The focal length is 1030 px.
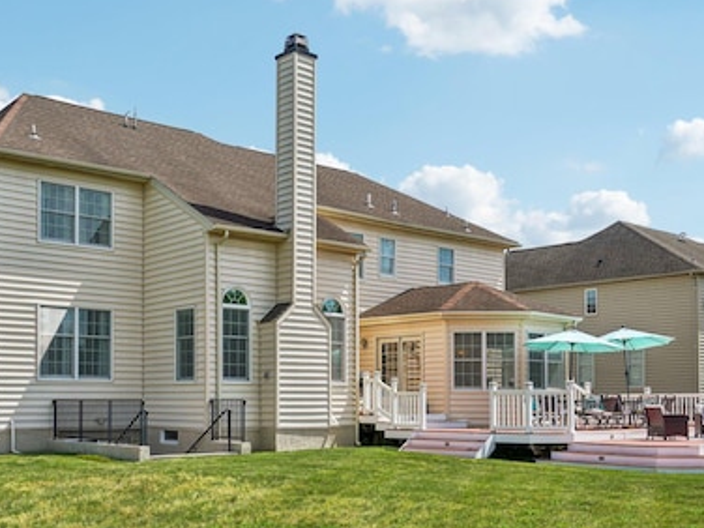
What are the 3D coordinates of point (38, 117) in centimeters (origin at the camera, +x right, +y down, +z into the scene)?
(-712, -334, 2299)

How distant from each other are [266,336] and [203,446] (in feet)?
8.41

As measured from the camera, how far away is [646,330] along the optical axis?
1526 inches

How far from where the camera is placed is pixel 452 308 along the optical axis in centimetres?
2462

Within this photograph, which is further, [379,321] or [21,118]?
[379,321]

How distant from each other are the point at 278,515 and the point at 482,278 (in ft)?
63.4

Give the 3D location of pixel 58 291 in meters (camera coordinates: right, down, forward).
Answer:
(-6.06, 0.56, 21.03)

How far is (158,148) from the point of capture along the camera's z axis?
24850 mm

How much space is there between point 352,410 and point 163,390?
4201 mm

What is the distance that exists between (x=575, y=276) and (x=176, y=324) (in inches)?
935

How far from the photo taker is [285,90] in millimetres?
21923

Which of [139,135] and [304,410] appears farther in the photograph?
[139,135]

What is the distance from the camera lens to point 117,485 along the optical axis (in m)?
15.3

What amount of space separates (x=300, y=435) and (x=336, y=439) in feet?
3.91

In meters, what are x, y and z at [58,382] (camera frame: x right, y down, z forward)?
(-5.99, 2.43, 20.84)

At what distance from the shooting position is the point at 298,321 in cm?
2138

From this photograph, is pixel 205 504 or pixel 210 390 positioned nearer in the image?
pixel 205 504

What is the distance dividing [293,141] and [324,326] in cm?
398

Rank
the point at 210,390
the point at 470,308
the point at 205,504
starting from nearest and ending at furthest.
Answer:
the point at 205,504, the point at 210,390, the point at 470,308

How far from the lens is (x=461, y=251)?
101 feet

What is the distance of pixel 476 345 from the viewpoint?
24.8 m

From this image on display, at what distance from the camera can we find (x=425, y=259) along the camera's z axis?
97.6ft

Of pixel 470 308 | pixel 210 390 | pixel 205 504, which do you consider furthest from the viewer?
pixel 470 308
